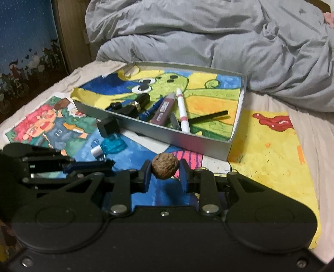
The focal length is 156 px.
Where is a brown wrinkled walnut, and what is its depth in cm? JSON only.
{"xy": [164, 168], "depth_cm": 12.9}
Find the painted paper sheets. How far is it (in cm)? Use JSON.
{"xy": [269, 144], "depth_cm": 20.0}
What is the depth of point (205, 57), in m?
0.368
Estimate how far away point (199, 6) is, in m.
0.367
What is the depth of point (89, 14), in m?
0.606
